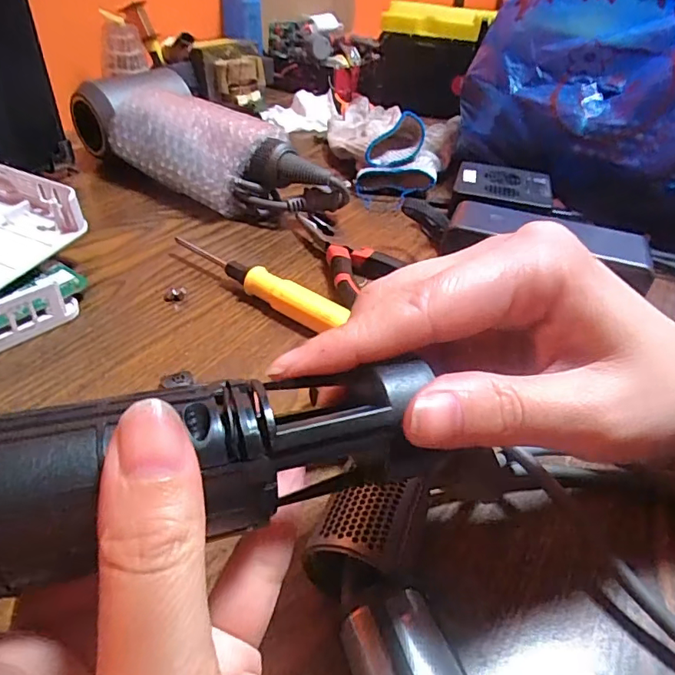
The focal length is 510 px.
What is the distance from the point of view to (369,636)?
157 mm

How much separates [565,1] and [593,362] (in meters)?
0.42

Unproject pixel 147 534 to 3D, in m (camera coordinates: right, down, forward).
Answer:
(-0.032, 0.033, 0.088)

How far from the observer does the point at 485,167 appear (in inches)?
17.05

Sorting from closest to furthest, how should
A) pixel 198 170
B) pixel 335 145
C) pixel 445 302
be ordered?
1. pixel 445 302
2. pixel 198 170
3. pixel 335 145

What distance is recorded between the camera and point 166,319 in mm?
326

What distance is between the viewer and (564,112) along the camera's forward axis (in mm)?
428

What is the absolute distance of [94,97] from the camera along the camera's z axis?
468 mm

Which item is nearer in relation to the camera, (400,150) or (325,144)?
(400,150)

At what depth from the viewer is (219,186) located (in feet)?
1.38

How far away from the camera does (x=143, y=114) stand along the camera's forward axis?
17.83 inches

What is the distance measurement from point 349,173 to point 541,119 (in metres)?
0.20

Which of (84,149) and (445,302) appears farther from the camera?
(84,149)

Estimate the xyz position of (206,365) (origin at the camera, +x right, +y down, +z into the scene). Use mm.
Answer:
(-74, 16, 291)

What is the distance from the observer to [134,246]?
15.46 inches

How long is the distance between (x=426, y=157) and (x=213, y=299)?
0.30m

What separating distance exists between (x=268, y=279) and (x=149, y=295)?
0.08 m

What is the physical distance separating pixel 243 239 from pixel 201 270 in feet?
0.19

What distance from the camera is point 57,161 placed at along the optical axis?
460 millimetres

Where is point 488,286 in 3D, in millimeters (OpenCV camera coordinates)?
(38, -13, 129)

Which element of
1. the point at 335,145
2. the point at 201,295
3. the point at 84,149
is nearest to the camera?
the point at 201,295

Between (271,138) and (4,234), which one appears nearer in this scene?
(4,234)

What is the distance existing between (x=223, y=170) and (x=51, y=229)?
0.446 feet
